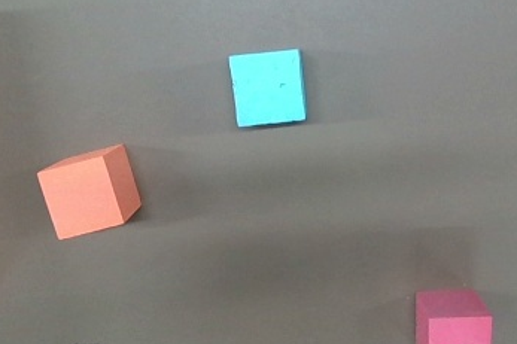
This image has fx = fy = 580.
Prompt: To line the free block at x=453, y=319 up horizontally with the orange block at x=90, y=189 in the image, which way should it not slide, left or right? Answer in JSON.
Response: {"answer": "right"}

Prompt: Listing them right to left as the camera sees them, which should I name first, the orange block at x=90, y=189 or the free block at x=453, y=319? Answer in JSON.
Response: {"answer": "the free block"}

